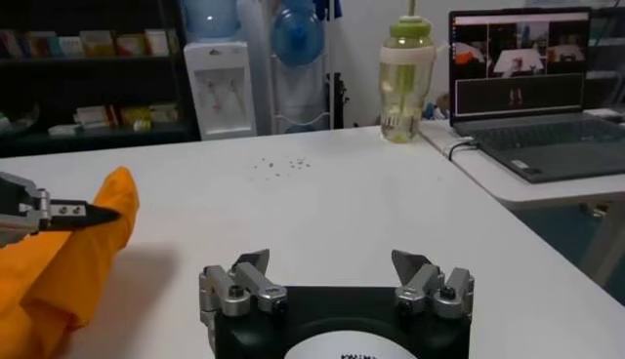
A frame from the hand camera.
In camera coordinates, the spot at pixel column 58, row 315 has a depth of 259 mm.
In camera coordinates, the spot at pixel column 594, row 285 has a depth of 343 mm.
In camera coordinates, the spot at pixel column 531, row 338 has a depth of 292 mm.
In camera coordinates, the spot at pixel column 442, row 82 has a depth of 2208 mm.
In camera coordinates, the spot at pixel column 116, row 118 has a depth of 1834 mm.
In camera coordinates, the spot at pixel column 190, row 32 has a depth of 1591 mm.
